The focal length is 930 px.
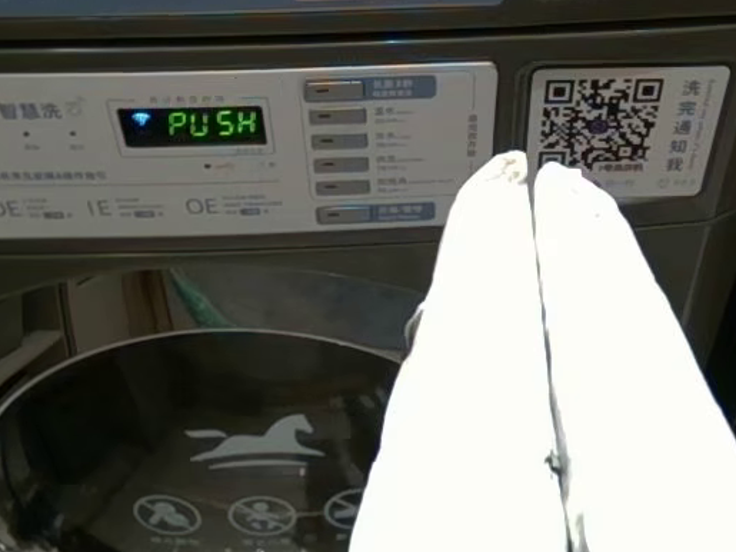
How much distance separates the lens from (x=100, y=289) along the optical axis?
57.7cm

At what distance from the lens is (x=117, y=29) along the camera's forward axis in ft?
1.437

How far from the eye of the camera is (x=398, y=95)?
46.2 centimetres

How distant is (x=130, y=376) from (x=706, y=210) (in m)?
0.391

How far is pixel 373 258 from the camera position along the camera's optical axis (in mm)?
546

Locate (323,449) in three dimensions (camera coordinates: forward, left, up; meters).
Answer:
(0.714, 0.031, -0.130)

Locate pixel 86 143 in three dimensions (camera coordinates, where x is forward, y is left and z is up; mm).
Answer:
(486, 140, 67)

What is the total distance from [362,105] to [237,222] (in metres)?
0.104

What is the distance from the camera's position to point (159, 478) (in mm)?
745

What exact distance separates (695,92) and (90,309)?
376mm

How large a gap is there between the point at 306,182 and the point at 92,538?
45.3 centimetres

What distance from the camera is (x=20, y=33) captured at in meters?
0.441

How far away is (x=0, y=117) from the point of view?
476 mm

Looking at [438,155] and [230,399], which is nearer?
[438,155]

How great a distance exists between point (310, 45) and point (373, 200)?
3.98 inches

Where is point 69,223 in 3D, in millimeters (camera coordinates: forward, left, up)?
(526, 160, 29)

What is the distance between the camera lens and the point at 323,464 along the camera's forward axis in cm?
72.6

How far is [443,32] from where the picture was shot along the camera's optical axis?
17.40 inches

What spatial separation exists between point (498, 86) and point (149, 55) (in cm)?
16.8
